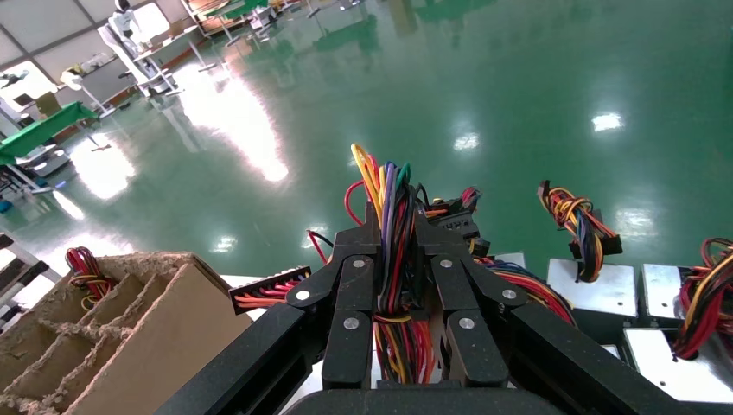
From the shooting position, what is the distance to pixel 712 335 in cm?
33.0

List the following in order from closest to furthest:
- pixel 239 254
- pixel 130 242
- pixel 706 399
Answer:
1. pixel 706 399
2. pixel 239 254
3. pixel 130 242

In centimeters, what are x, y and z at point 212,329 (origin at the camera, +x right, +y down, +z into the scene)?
(-20.5, 15.4, 48.8)

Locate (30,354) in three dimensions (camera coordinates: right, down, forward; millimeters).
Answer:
(-472, 199, 521)

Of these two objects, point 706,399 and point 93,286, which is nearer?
point 706,399

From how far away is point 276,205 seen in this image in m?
2.493

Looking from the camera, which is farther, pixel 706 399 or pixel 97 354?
pixel 97 354

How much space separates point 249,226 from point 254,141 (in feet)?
4.086

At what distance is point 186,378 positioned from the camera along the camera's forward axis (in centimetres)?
44.9

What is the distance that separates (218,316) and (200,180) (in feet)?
9.734

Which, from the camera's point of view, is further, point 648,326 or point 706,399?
point 648,326

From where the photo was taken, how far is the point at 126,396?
389 millimetres

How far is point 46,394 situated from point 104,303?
0.118 meters

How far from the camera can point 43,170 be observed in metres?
5.026

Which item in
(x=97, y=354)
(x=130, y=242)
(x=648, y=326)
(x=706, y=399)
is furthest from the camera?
(x=130, y=242)

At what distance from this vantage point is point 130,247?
107.21 inches

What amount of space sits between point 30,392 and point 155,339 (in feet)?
0.618

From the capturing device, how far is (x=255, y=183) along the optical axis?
9.213ft

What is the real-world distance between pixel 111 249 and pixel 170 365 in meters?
2.907

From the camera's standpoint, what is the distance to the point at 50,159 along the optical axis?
202.11 inches

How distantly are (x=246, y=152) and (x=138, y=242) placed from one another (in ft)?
3.618

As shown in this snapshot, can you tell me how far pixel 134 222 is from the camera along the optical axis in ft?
9.848

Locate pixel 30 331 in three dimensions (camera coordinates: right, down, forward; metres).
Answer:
(-0.476, 0.169, 0.524)
